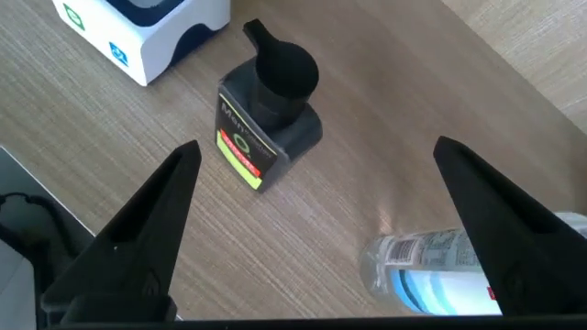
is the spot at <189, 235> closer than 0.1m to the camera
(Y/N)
N
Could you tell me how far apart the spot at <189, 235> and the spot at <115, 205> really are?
~0.053m
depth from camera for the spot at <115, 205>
~0.197m
